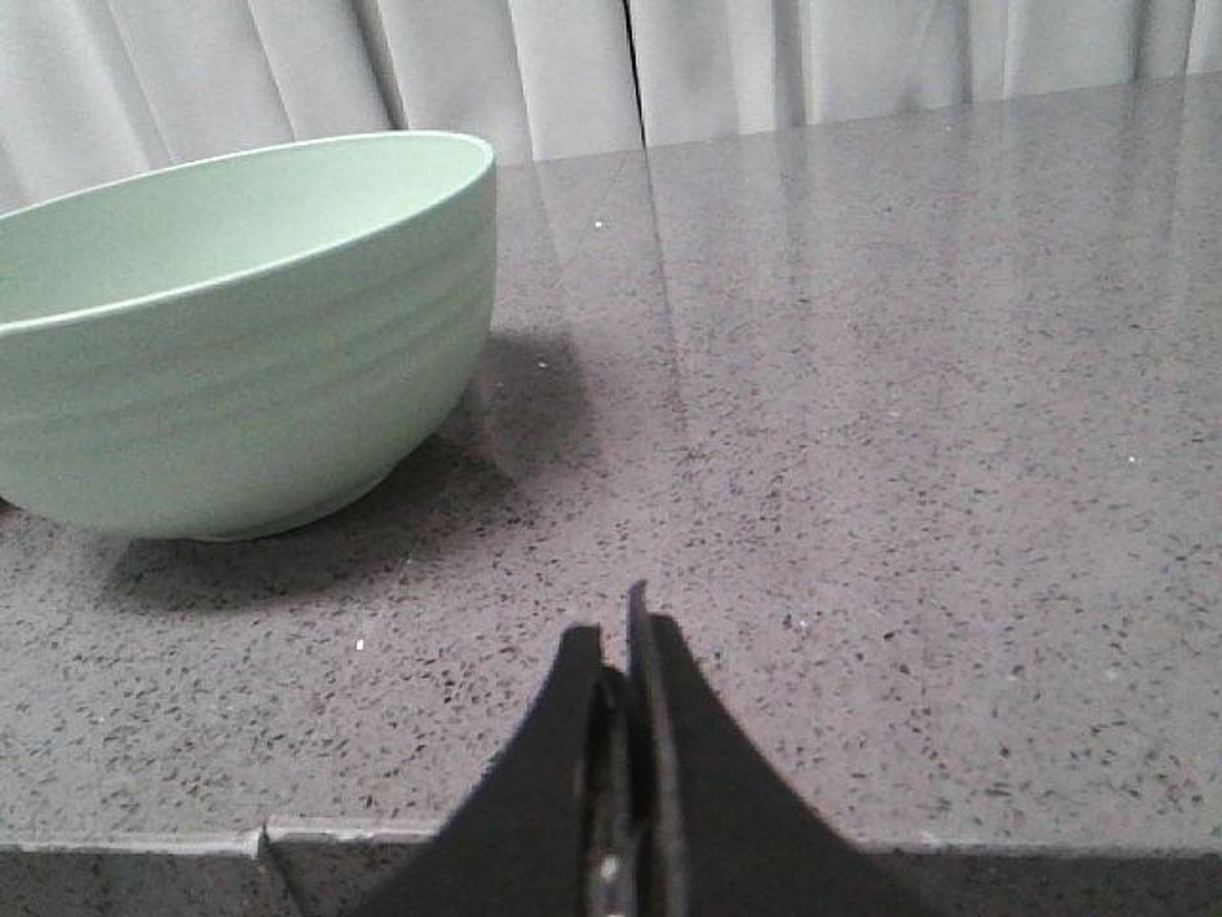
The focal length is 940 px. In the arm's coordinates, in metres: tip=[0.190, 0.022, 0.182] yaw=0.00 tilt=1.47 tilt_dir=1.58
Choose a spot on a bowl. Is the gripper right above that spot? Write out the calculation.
Bowl: pixel (231, 344)
Where the gripper would land: below the picture
Gap right in the picture ≈ -0.091 m
Gap up in the picture ≈ 0.122 m
Picture right, in the arm's axes = (cos(yaw), sin(yaw)) = (cos(0.00), sin(0.00)) = (1.000, 0.000)
Picture up, in the arm's axes = (-sin(yaw), cos(yaw)) = (0.000, 1.000)
Move = gap right × picture right + gap up × picture up = -0.091 × (1.000, 0.000) + 0.122 × (0.000, 1.000) = (-0.091, 0.122) m
New position = tip + move = (0.190, 0.022) + (-0.091, 0.122) = (0.099, 0.144) m
Distance to move = √((-0.091)² + 0.122²) = 0.152 m
Lined up (within 0.02 m)? 0.152 ≥ 0.02, so no
